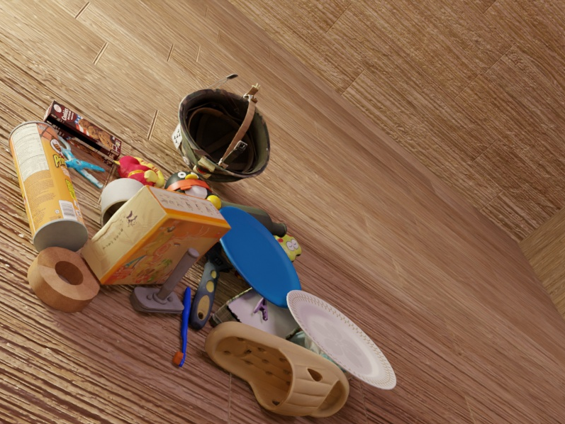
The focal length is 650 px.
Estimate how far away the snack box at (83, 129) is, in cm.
118.2
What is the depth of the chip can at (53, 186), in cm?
96.2
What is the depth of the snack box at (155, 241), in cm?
98.1
